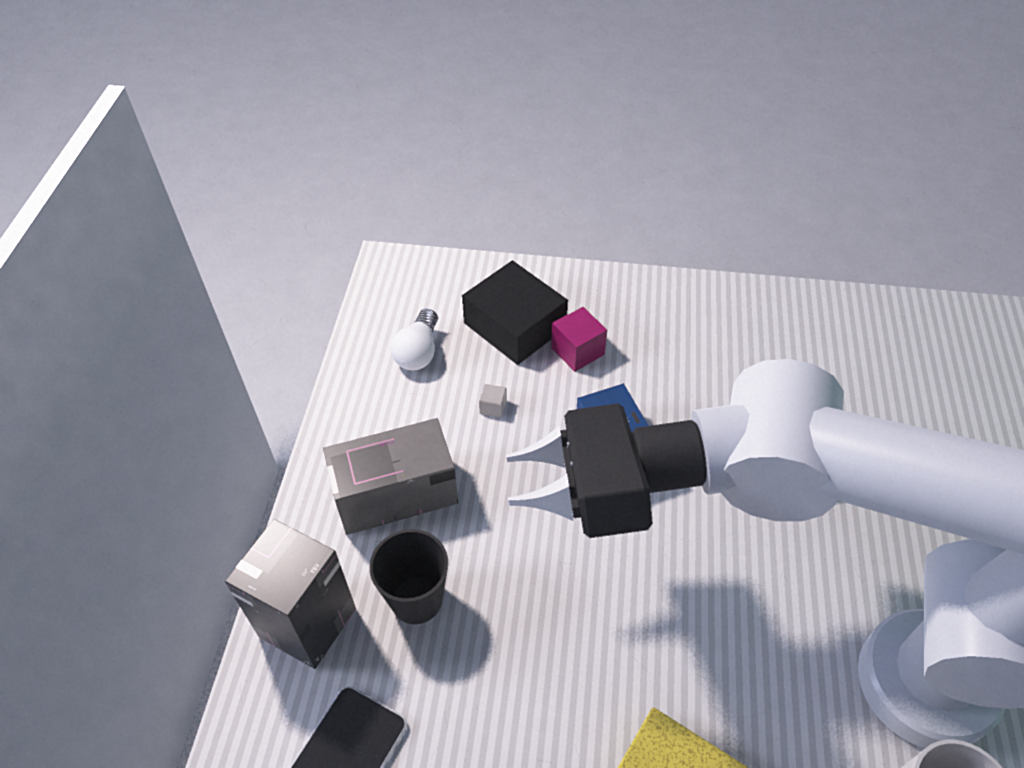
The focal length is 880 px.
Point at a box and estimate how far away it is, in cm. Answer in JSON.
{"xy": [513, 311], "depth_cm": 106.2}
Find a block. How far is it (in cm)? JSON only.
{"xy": [493, 400], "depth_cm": 101.3}
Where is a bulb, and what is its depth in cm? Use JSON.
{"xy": [415, 341], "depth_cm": 103.8}
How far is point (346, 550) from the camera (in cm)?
92.7
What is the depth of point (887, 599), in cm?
88.9
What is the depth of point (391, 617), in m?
0.88
